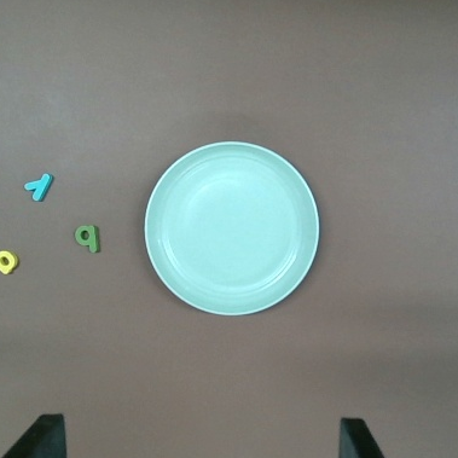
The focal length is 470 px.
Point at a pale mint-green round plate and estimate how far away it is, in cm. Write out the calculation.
Location: (232, 226)
Edge pixels: (145, 228), (318, 228)
Size in the image = 318 − 145 = 173 px
Real size ≈ 19.9 cm
Distance = focal length × real size / size in the image = 470 × 19.9 / 173 = 54.1 cm
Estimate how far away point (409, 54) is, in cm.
53.0
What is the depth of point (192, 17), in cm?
52.9
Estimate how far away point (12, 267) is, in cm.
56.6
